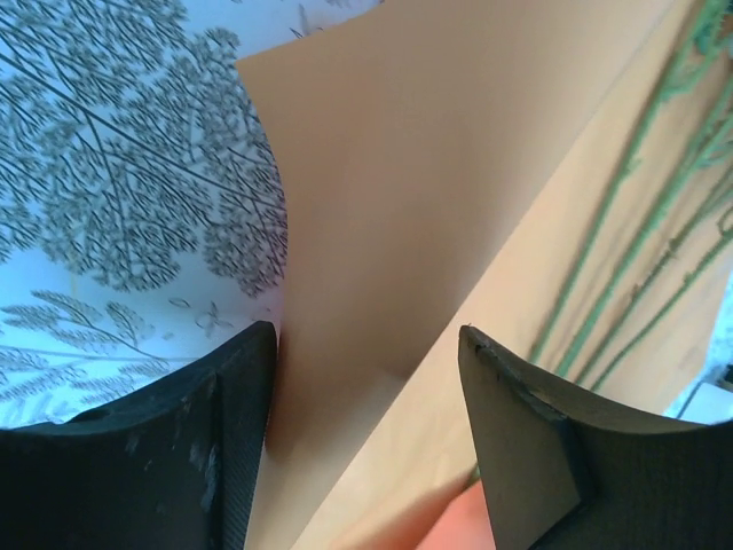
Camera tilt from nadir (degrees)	43 deg
